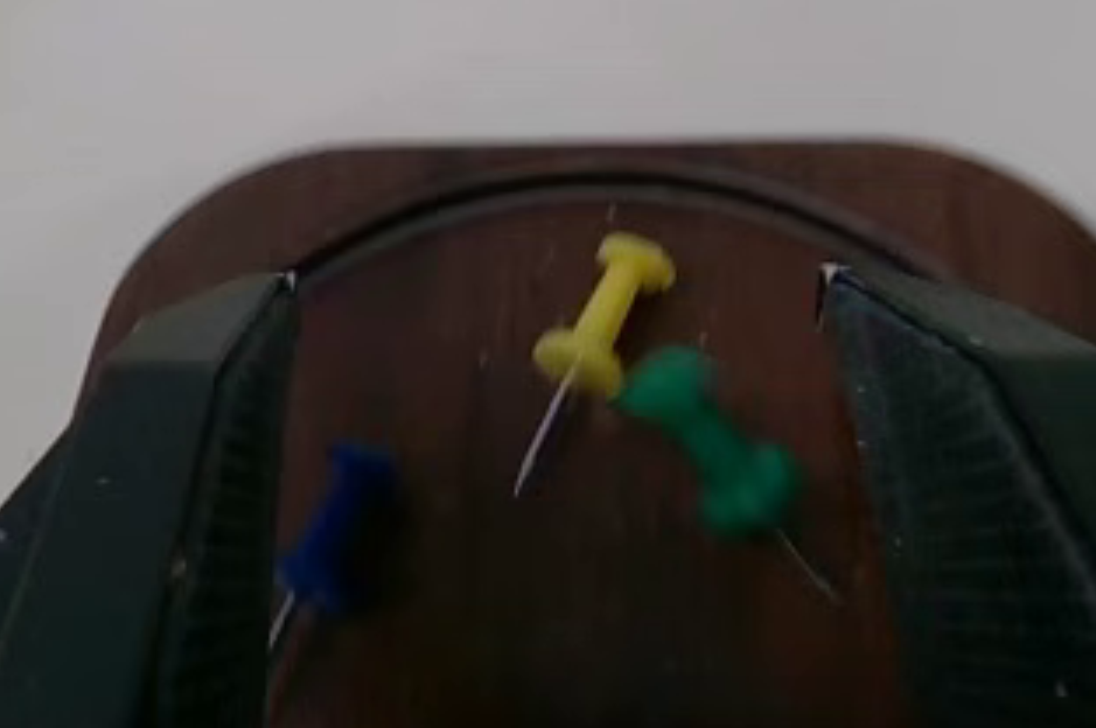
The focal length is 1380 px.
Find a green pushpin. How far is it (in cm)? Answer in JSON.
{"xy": [744, 474], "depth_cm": 10.9}
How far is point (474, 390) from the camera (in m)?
0.12
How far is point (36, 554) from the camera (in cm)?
6.7
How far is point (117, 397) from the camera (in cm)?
7.7
